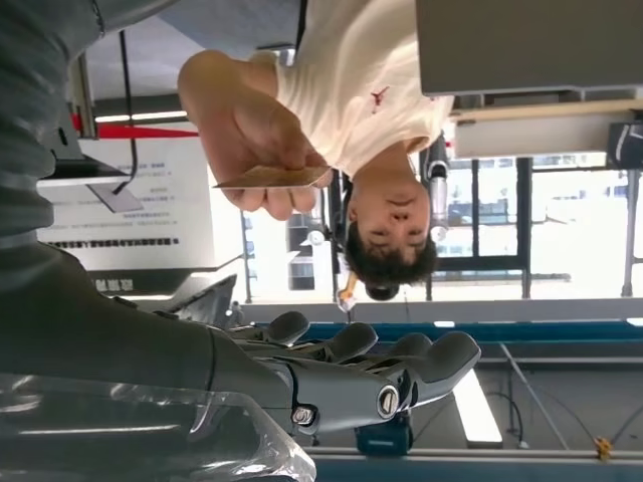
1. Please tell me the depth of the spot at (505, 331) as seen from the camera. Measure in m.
About 4.17 m
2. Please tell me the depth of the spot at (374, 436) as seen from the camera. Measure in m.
About 2.08 m
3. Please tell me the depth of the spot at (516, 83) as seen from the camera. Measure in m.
About 0.36 m
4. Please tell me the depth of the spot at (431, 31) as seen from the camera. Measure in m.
About 0.38 m
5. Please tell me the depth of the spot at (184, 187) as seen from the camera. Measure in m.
About 5.21 m
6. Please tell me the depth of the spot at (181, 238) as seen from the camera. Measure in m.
About 5.33 m
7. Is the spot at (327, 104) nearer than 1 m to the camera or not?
Yes
